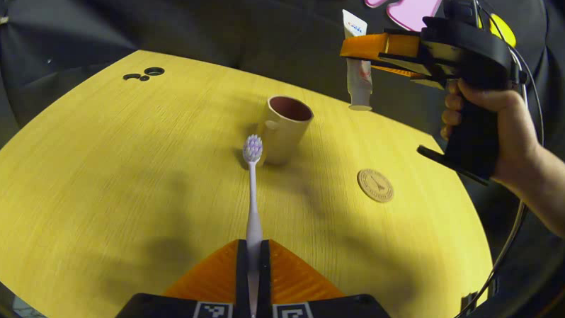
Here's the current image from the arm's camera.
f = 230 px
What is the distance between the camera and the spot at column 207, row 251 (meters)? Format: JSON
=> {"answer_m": 0.235}
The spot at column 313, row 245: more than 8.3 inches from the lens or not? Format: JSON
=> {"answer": true}
